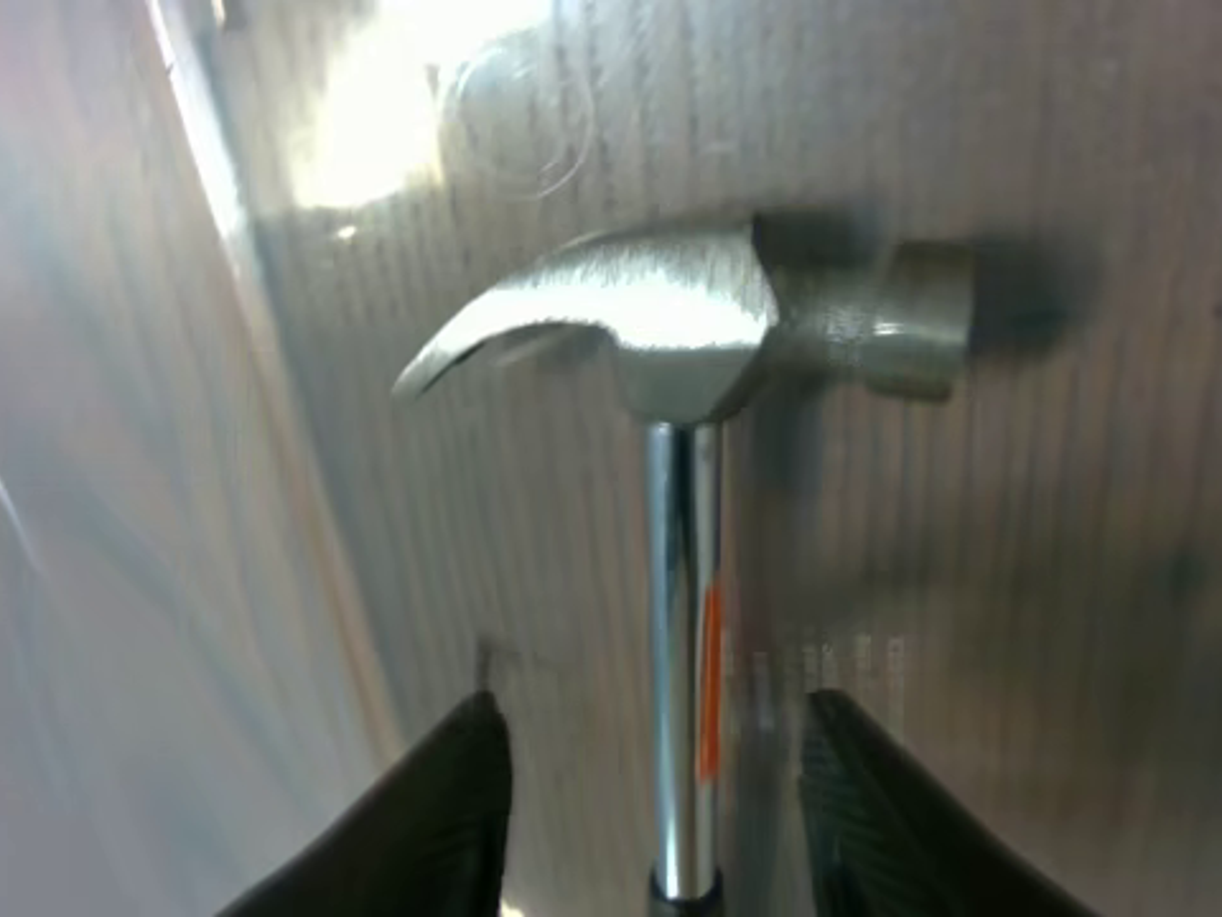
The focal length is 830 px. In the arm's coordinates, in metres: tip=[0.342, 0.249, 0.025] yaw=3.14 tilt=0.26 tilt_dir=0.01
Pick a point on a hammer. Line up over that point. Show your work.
Hammer: at (719, 319)
Where the gripper would land: (679, 677)
Gap right in the image ≈ 0.004 m
Gap up in the image ≈ 0.049 m
Image right, in the arm's axes = (cos(yaw), sin(yaw)) = (cos(3.14), sin(3.14)) = (-1.000, 0.002)
Image up, in the arm's axes = (-sin(yaw), cos(yaw)) = (-0.002, -1.000)
Move = gap right × image right + gap up × image up = 0.004 × (-1.000, 0.002) + 0.049 × (-0.002, -1.000) = (-0.004, -0.049) m
New position = tip + move = (0.342, 0.249) + (-0.004, -0.049) = (0.338, 0.200) m
Length of the move = √((-0.004)² + (-0.049)²) = 0.049 m
Lined up before moving (within 0.02 m)? 0.049 ≥ 0.02, so no
